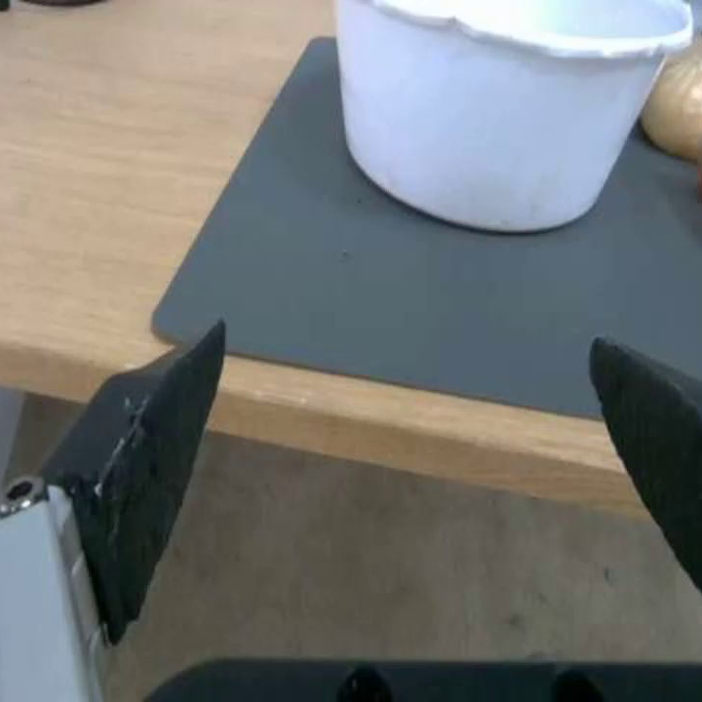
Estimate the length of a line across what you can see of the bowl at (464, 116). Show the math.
Physical span ≈ 17.5 cm
Edges: (344, 116), (637, 116)
Span in the image = 637 - 344 = 293 px
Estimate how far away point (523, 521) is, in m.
1.048
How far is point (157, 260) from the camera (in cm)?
25.6
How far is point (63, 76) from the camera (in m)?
0.393
